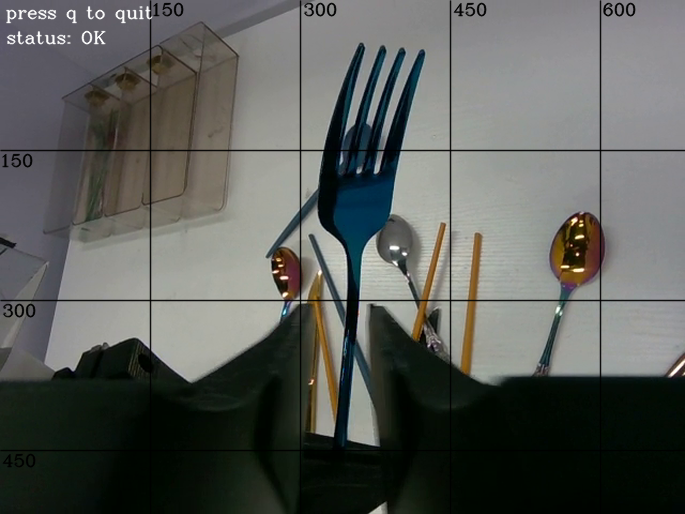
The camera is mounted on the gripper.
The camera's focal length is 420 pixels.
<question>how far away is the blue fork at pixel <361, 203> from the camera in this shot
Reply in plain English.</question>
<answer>I'd estimate 14.5 cm.</answer>
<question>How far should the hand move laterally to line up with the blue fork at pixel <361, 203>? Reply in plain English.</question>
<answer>Roughly 0.7 cm right.</answer>
